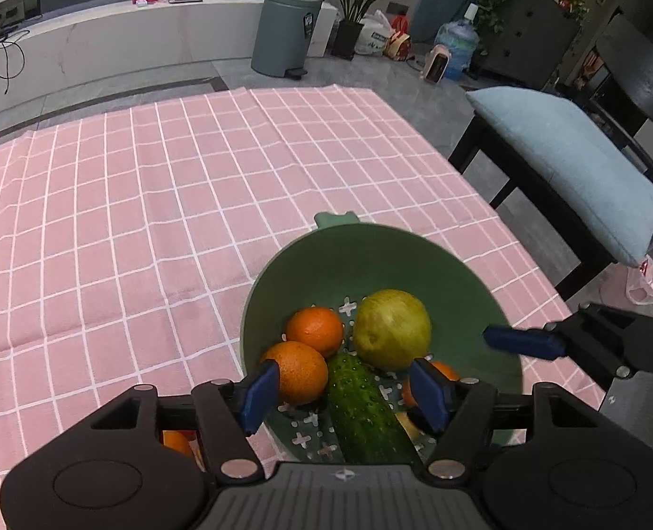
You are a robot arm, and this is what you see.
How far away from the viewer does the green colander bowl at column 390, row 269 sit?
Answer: Depth: 286 mm.
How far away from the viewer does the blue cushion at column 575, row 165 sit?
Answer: Depth: 475 mm.
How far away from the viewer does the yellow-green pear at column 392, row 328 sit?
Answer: Depth: 239 mm.
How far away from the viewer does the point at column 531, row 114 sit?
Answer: Depth: 544 mm.
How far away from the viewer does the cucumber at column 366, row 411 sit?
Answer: Depth: 182 mm.
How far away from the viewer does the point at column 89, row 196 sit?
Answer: Depth: 313 mm.
